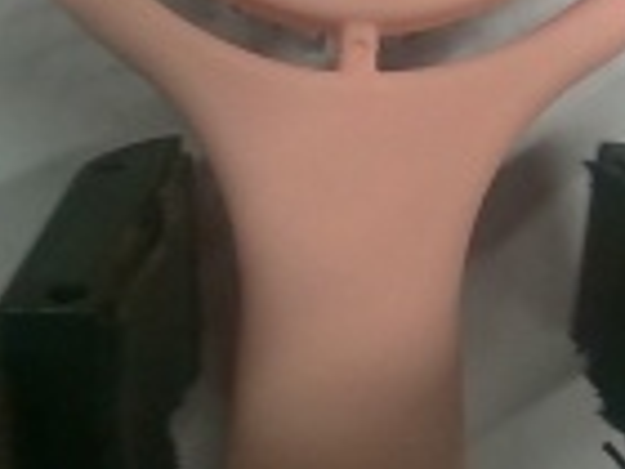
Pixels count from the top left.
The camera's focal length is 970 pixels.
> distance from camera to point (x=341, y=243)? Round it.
3 in, roughly.
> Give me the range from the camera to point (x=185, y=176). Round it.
Somewhere near 4 in.
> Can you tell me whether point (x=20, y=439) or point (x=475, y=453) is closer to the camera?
Closer: point (x=20, y=439)
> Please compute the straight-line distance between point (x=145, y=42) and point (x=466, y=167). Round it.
Around 1 in.
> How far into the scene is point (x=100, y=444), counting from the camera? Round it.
Estimated at 3 in.
